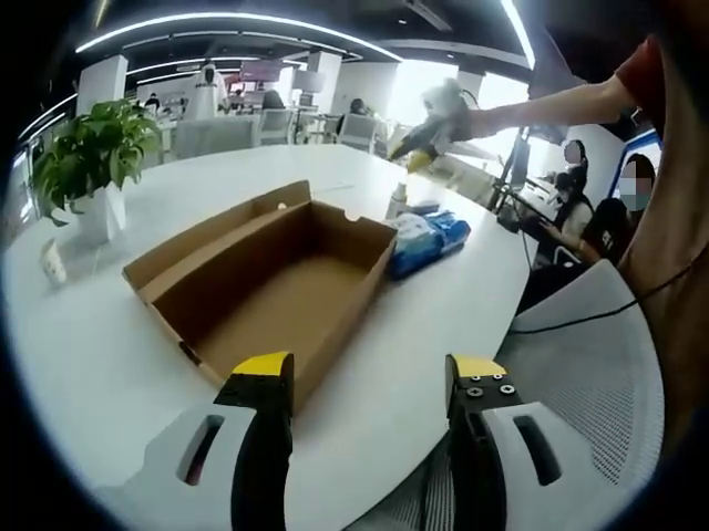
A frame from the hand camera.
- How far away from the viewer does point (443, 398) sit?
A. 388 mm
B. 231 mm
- B
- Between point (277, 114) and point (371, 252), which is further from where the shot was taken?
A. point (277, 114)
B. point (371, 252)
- A
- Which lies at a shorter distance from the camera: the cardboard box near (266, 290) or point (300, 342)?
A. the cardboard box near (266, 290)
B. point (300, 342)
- B
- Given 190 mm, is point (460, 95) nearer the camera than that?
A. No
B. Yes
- A
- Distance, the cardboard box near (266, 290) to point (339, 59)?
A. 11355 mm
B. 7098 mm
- B
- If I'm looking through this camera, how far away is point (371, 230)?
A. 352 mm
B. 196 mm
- A
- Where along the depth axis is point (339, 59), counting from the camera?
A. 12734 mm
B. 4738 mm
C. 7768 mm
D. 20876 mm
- B
